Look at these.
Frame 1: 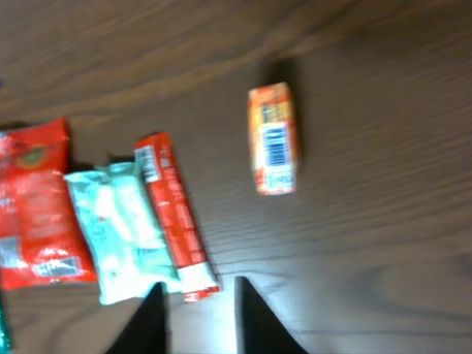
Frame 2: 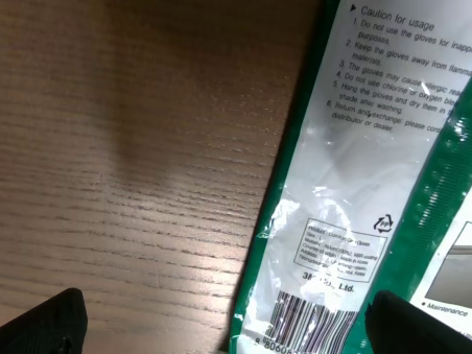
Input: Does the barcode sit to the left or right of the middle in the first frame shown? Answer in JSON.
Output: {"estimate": "left"}
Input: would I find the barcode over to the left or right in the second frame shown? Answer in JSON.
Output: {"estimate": "right"}
